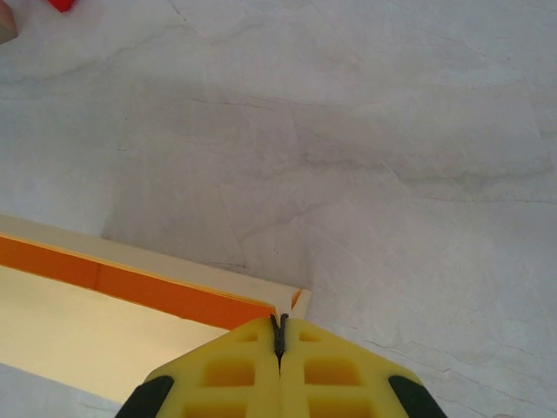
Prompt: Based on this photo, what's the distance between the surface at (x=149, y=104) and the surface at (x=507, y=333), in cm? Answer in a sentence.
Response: The distance of the surface at (x=149, y=104) from the surface at (x=507, y=333) is about 28.1 centimetres.

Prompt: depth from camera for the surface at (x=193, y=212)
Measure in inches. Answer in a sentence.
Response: In camera coordinates, the surface at (x=193, y=212) has a depth of 9.3 inches.

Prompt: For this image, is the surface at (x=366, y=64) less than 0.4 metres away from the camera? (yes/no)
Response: Yes

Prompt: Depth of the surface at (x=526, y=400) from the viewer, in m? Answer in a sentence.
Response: The z-distance from the camera to the surface at (x=526, y=400) is 0.195 metres.

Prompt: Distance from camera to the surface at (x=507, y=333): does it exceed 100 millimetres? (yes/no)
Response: Yes

